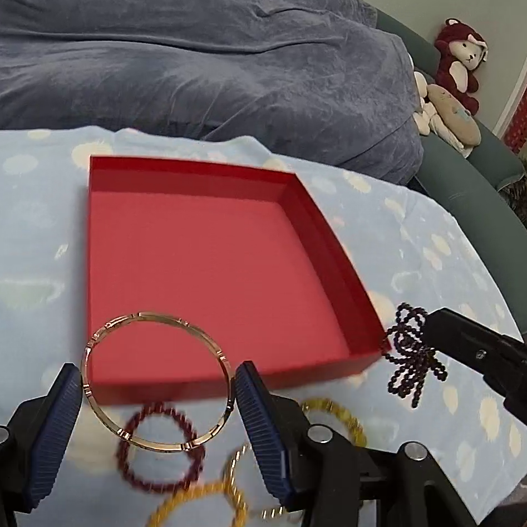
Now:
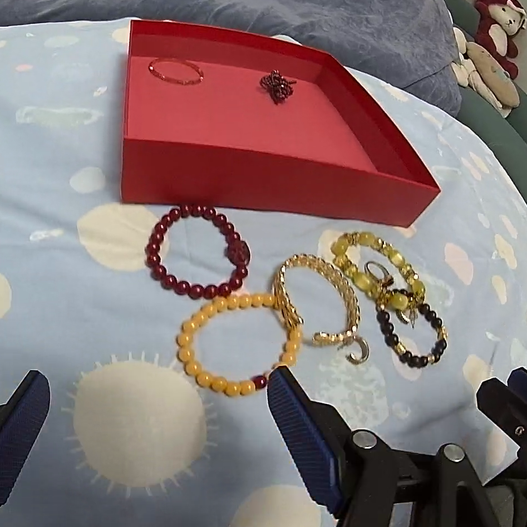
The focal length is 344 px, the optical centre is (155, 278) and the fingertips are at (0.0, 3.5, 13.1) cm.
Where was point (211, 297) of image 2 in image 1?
[172, 491]
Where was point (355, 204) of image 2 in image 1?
[308, 376]
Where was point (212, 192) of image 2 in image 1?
[172, 396]
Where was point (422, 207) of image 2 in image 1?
[373, 359]
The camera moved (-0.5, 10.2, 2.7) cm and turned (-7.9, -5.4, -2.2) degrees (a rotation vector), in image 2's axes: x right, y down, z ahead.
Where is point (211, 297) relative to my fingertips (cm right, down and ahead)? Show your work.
In image 1: (172, 491)
Lens distortion: too large to triangulate
Depth by eye ~ 18.0 cm
Right of the camera = (x - centre x) * depth / focal length = (211 - 155) * 18.0 / 344 = 2.9 cm
Down from the camera = (y - centre y) * depth / focal length = (297 - 278) * 18.0 / 344 = 1.0 cm
Offset = (right, down, depth) - fingertips = (2.9, 1.0, 18.0) - (0.0, 3.5, 13.1) = (2.9, -2.5, 4.9) cm
Between the fingers? no
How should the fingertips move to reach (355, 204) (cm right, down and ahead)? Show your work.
In image 1: (308, 376)
Lens distortion: too large to triangulate
Depth by eye ~ 20.8 cm
Right of the camera ~ 14.0 cm
Down from the camera ~ -5.2 cm
Offset = (right, down, depth) - fingertips = (14.0, -5.2, 20.8) - (0.0, 3.5, 13.1) = (14.0, -8.7, 7.7) cm
Between the fingers? no
